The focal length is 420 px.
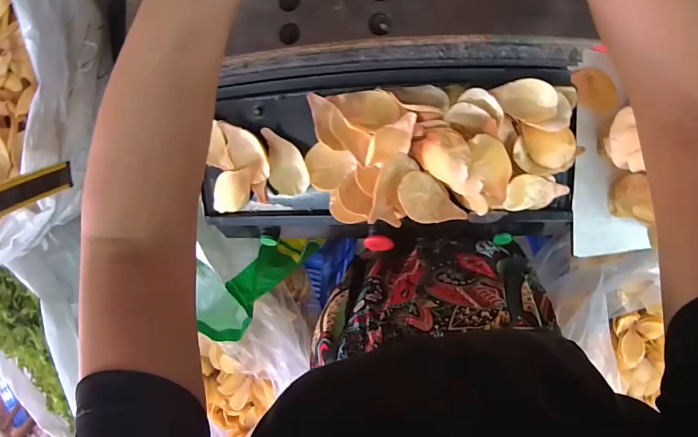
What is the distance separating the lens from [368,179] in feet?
1.604

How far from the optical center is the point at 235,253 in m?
0.693

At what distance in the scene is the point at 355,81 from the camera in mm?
459

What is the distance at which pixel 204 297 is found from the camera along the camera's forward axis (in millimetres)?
733

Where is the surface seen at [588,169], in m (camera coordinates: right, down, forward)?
(0.308, -0.063, 0.475)

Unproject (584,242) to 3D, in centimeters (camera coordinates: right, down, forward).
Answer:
(33.0, 3.6, 52.4)

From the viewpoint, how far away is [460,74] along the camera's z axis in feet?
1.405

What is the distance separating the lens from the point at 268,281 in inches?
31.77

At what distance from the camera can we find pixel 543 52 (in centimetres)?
35.6

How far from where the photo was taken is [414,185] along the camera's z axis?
1.555 feet

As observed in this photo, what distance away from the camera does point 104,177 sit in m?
0.200
